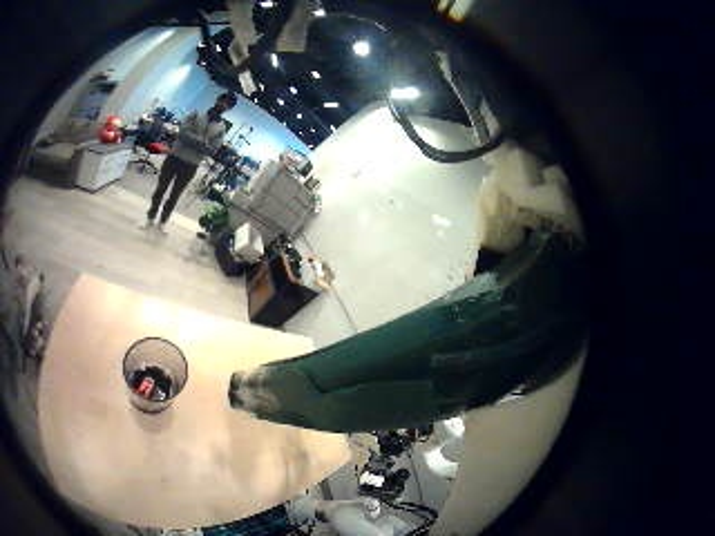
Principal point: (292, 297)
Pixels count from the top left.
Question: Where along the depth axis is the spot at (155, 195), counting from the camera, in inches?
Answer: Around 50.1 inches

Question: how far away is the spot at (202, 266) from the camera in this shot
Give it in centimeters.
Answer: Around 180.2 centimeters

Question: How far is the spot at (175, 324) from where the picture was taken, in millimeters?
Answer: Around 521 millimeters

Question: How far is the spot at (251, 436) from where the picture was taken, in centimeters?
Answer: Around 44.8 centimeters

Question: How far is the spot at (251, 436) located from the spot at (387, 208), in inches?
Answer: Around 79.5 inches

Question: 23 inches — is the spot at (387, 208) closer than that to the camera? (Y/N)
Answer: N

